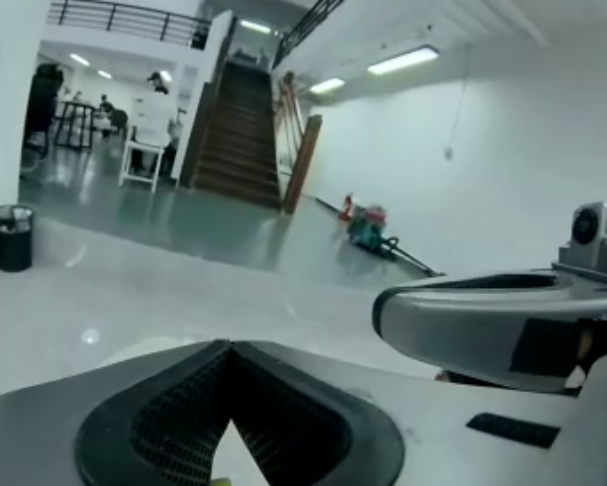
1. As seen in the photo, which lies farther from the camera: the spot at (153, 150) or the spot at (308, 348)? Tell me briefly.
Farther: the spot at (153, 150)
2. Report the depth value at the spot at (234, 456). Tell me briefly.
About 2.2 feet.
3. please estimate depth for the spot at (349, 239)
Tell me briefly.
10.6 feet from the camera.
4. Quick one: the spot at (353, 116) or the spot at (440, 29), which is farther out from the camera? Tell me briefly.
The spot at (353, 116) is the farther one.
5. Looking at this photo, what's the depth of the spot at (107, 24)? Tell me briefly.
About 13.4 feet from the camera.
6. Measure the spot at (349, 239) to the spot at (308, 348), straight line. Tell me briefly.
I get 6.1 feet.
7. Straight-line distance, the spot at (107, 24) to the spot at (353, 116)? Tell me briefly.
It's about 20.7 feet.
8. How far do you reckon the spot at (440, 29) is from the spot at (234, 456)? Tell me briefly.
That's roughly 12.1 feet.
